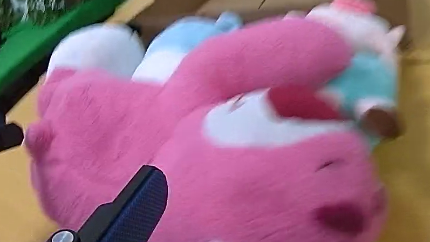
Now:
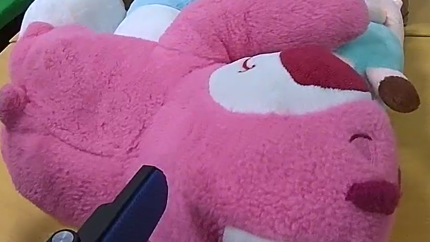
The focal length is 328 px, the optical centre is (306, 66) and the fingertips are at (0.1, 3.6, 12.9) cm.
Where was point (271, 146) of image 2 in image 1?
[250, 173]
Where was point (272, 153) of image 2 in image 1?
[250, 179]
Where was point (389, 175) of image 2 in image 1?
[361, 198]
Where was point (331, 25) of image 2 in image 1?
[311, 65]
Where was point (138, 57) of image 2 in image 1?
[147, 98]
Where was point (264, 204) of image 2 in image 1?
[241, 221]
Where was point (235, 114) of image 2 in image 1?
[222, 147]
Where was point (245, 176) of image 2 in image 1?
[226, 198]
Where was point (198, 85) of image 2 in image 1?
[195, 123]
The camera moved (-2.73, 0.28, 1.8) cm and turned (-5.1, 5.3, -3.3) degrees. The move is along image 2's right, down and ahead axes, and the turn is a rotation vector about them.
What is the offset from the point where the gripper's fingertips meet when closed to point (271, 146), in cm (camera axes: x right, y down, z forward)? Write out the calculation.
Same point in image 1: (250, 173)
Lens distortion: small
Corrected for the turn = (250, 173) rotated by (5.1, -5.3, 3.3) degrees = (215, 139)
Parallax in x = 215 - 271 = -56 px
Pixels from centre = 215 - 306 = -91 px
Depth = (focal length × move right - pixels from centre × move ahead) / parallax = (328 × (-2.73) - (-91) × 1.8) / (-56) = (-895.44 - (-163.8)) / (-56) = -731.64 / (-56) = 13.1 cm
Right of the camera = (x - centre x) × depth / focal length = (271 - 306) × 13.1 / 328 = -1.4 cm
Down from the camera = (y - centre y) × depth / focal length = (146 - 66) × 13.1 / 328 = 3.2 cm
From the fingertips = (right, down, depth) - fingertips = (-1.4, 3.2, 13.1) - (0.1, 3.6, 12.9) = (-1.5, -0.4, 0.2) cm
Between the fingers? yes
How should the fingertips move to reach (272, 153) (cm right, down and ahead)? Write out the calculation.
Same point in image 1: (250, 179)
Lens distortion: small
Corrected for the turn = (250, 179) rotated by (5.1, -5.3, 3.3) degrees = (214, 145)
Parallax in x = 214 - 272 = -58 px
Pixels from centre = 214 - 306 = -92 px
Depth = (focal length × move right - pixels from centre × move ahead) / parallax = (328 × (-2.73) - (-92) × 1.8) / (-58) = (-895.44 - (-165.6)) / (-58) = -729.84 / (-58) = 12.6 cm
Right of the camera = (x - centre x) × depth / focal length = (272 - 306) × 12.6 / 328 = -1.3 cm
Down from the camera = (y - centre y) × depth / focal length = (153 - 66) × 12.6 / 328 = 3.3 cm
From the fingertips = (right, down, depth) - fingertips = (-1.3, 3.3, 12.6) - (0.1, 3.6, 12.9) = (-1.4, -0.3, -0.3) cm
Between the fingers? yes
